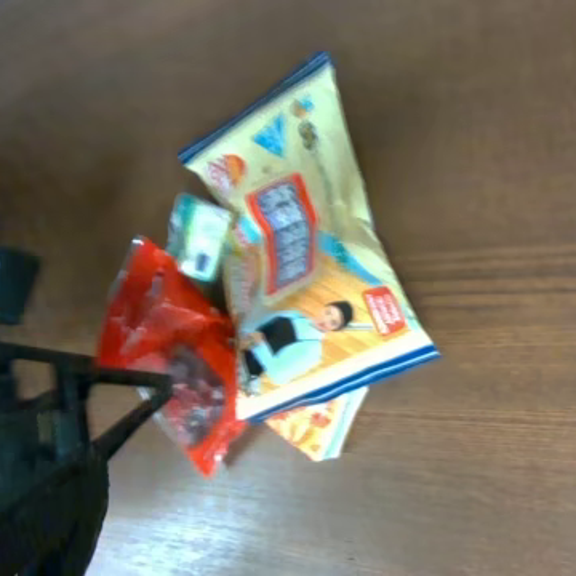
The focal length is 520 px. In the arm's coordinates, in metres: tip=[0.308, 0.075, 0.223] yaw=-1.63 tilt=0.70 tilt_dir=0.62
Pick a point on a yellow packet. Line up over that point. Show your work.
Yellow packet: pixel (330, 333)
Going straight down, the gripper lands at: (542, 380)
Offset right in the image ≈ -0.118 m
Offset up in the image ≈ 0.027 m
Image right, in the arm's axes = (cos(yaw), sin(yaw)) = (cos(-1.63), sin(-1.63)) = (-0.059, -0.998)
Image up, in the arm's axes = (-sin(yaw), cos(yaw)) = (0.998, -0.059)
Move = offset right * image right + offset up * image up = -0.118 * (-0.059, -0.998) + 0.027 * (0.998, -0.059) = (0.034, 0.116) m
Target = tip + move = (0.308, 0.075) + (0.034, 0.116) = (0.342, 0.191) m
Length of the move = sqrt(0.034^2 + 0.116^2) = 0.121 m
Lined up before the move (within 0.02 m)? 0.121 >= 0.02, so no
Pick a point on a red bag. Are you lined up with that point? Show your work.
Red bag: pixel (167, 335)
Going straight down, the gripper lands at: (542, 380)
Offset right in the image ≈ -0.255 m
Offset up in the image ≈ 0.025 m
Image right, in the arm's axes = (cos(yaw), sin(yaw)) = (cos(-1.63), sin(-1.63)) = (-0.059, -0.998)
Image up, in the arm's axes = (-sin(yaw), cos(yaw)) = (0.998, -0.059)
Move = offset right * image right + offset up * image up = -0.255 * (-0.059, -0.998) + 0.025 * (0.998, -0.059) = (0.040, 0.253) m
Target = tip + move = (0.308, 0.075) + (0.040, 0.253) = (0.348, 0.328) m
Length of the move = sqrt(0.040^2 + 0.253^2) = 0.256 m
Lined up (within 0.02 m)? 0.256 >= 0.02, so no
